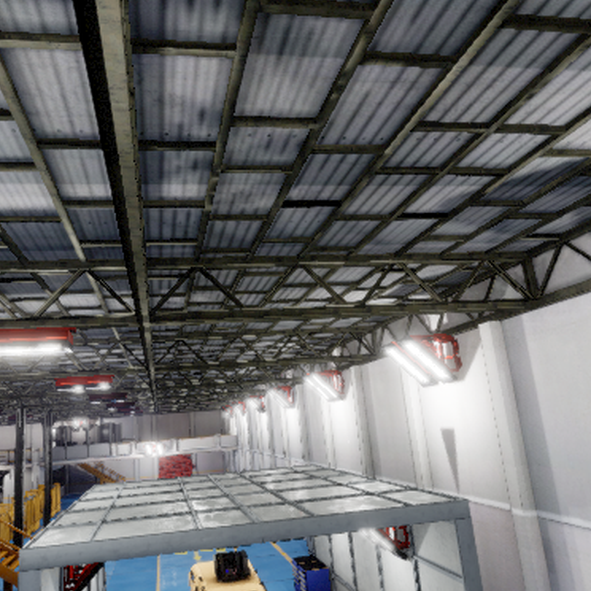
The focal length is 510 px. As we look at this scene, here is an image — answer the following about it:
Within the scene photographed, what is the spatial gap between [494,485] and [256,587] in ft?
20.6

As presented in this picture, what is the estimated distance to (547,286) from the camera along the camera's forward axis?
10294 mm

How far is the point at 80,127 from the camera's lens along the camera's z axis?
4.81 meters

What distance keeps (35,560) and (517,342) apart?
32.5 ft

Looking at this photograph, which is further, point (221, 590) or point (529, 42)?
point (221, 590)

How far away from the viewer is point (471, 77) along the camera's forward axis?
193 inches

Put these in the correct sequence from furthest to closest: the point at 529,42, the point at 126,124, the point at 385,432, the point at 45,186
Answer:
the point at 385,432 > the point at 45,186 > the point at 529,42 > the point at 126,124

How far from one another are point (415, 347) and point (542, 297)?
3.38 metres

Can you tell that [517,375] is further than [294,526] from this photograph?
Yes

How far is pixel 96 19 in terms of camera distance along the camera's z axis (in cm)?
216

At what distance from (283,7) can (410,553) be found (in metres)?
11.2

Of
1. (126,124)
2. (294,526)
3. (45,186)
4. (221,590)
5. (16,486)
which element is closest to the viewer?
(126,124)

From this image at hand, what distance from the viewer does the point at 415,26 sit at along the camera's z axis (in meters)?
4.16

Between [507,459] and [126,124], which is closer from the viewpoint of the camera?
[126,124]

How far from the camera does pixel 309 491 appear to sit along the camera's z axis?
12504 millimetres

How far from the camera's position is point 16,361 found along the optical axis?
17.9 metres

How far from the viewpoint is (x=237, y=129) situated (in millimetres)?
5205

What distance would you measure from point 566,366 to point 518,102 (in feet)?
20.3

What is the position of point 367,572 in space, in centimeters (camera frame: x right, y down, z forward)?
(190, 754, 1383)

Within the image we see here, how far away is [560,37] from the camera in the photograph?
4.54 meters

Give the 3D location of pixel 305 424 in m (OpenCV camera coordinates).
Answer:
(0.41, 6.63, 25.81)

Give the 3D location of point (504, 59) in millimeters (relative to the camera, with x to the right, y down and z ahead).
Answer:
(1793, -2050, 4721)

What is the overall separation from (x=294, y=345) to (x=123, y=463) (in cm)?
4384
